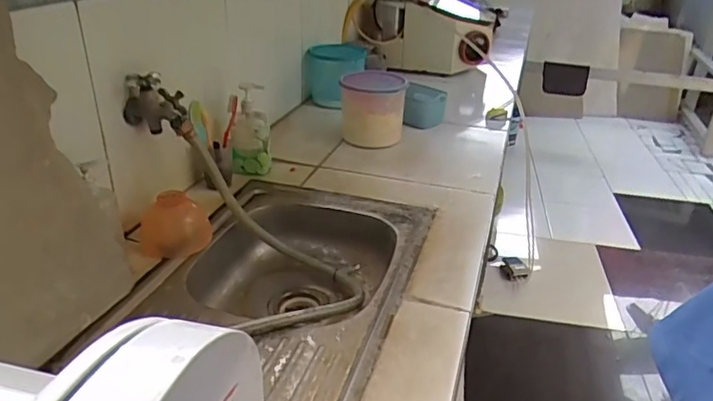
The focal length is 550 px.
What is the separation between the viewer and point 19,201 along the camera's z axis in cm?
68.0

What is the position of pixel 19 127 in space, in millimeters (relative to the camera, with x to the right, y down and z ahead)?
(-409, -89, 679)

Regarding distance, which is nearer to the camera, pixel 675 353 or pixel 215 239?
pixel 675 353

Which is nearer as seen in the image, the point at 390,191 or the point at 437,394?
the point at 437,394

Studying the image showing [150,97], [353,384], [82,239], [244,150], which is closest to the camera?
[353,384]

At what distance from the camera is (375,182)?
1.178m

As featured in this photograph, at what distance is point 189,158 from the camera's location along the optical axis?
110.5 cm

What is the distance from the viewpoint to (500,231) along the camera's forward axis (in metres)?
2.551

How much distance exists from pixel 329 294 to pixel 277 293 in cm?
10.0

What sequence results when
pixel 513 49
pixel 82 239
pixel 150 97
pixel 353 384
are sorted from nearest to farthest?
pixel 353 384 → pixel 82 239 → pixel 150 97 → pixel 513 49

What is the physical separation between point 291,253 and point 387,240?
19.0cm

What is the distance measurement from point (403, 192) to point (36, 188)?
0.669 meters

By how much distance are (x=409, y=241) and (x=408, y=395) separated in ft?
1.116

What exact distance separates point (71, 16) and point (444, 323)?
0.705 meters

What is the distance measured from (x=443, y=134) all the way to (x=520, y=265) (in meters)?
1.073

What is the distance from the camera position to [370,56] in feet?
5.826

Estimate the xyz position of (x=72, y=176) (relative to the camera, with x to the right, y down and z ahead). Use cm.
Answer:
(-38.7, -3.3, 76.2)

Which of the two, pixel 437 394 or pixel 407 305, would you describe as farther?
pixel 407 305

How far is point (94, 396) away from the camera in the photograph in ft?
0.758

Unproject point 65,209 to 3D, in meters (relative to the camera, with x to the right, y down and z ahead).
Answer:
(-0.388, 0.013, 0.746)

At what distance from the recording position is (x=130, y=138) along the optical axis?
99.8 centimetres

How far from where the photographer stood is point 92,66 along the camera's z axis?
34.13 inches

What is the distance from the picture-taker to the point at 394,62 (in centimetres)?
189.7
